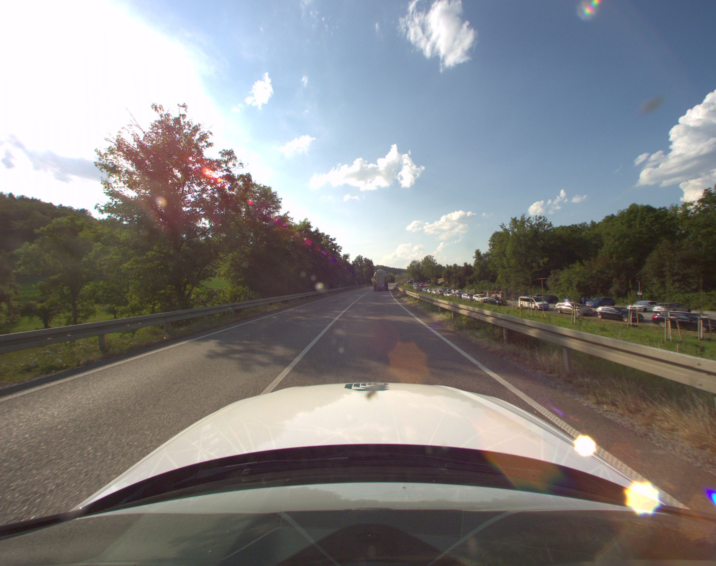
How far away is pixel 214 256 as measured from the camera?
17.6 m

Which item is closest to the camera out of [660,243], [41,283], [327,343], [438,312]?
[327,343]

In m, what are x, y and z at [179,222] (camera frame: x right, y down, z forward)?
(-10.22, -3.24, 14.89)

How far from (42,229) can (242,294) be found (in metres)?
43.5

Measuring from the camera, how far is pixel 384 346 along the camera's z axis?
21.5 feet

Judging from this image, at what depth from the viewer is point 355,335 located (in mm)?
8074

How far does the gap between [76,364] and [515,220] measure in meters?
78.0

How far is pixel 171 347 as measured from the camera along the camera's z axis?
6726 mm

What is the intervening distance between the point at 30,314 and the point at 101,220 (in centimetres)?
6177

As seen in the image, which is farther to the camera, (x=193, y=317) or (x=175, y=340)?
(x=193, y=317)

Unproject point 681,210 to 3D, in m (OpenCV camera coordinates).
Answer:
(63.68, -13.97, 53.50)

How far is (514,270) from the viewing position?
67950 millimetres

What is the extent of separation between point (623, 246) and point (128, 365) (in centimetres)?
6830

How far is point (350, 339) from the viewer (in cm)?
734

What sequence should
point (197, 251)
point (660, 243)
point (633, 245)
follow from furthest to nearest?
point (660, 243)
point (633, 245)
point (197, 251)

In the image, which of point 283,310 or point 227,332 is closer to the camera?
point 227,332

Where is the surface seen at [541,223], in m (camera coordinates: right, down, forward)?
(42.56, -13.77, 64.05)

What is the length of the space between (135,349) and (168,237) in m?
10.5

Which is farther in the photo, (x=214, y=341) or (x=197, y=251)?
(x=197, y=251)

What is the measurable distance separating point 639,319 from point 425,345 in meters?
36.4

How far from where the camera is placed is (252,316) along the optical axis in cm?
1285

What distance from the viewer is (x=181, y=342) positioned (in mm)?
7330

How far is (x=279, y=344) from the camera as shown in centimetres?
688
